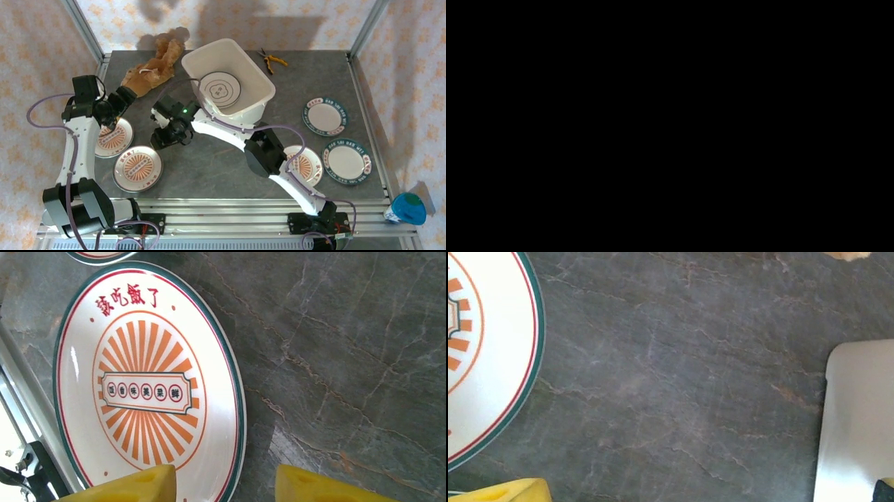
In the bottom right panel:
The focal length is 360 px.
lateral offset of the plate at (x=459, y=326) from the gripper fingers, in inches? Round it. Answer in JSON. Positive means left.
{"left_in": 6}
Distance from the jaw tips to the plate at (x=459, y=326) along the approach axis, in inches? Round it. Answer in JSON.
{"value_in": 5}
